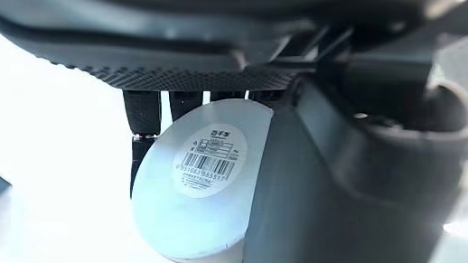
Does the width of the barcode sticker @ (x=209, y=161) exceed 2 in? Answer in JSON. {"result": false}
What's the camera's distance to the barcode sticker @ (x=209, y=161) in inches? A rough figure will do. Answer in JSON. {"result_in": 4}
